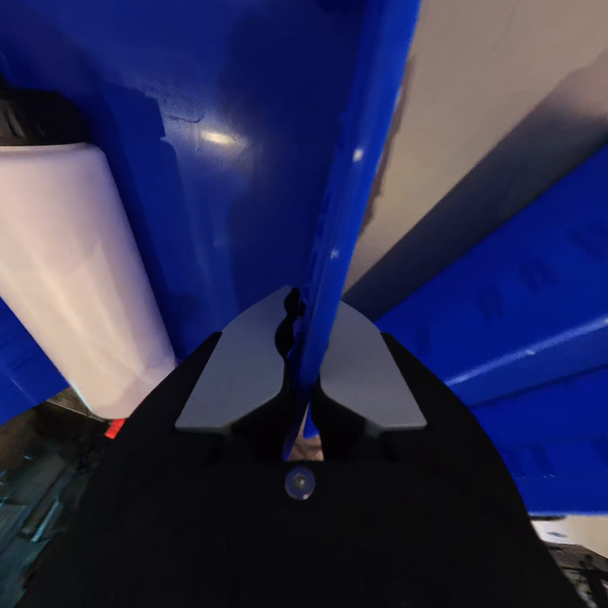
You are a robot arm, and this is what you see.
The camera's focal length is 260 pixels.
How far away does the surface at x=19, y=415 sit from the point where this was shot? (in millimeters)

I'd estimate 3235 mm.

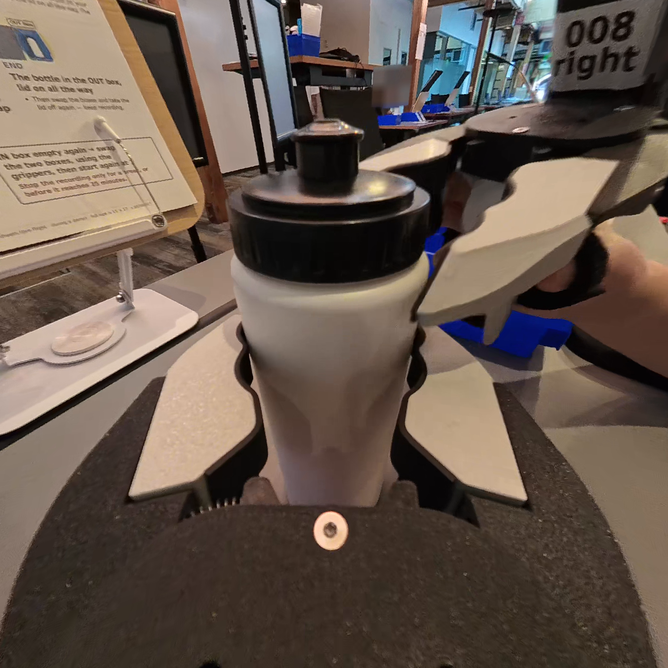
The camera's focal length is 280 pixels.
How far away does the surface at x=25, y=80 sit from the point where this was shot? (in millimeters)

I'd estimate 219 mm.

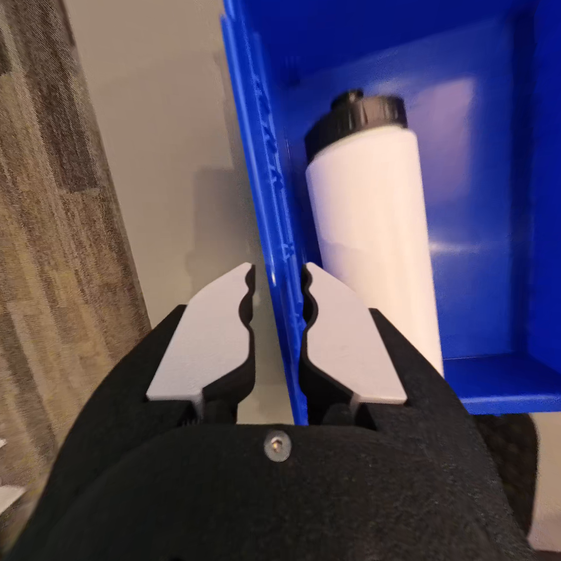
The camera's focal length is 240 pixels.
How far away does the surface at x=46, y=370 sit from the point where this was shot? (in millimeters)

I'd estimate 1269 mm.

